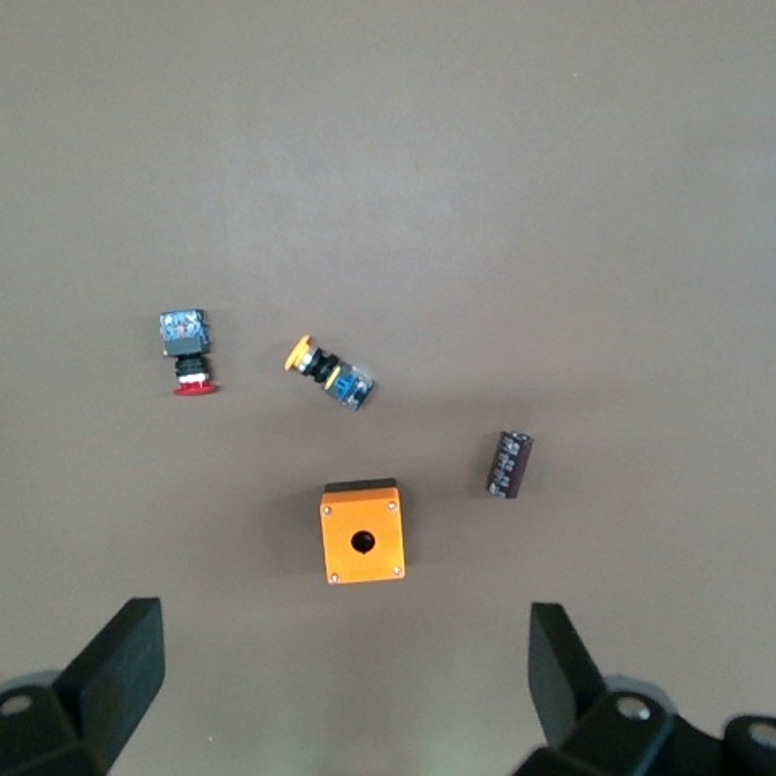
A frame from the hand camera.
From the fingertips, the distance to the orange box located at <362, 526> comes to 41.0 centimetres.
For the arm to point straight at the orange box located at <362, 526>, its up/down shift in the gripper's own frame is 11.0 centimetres down.
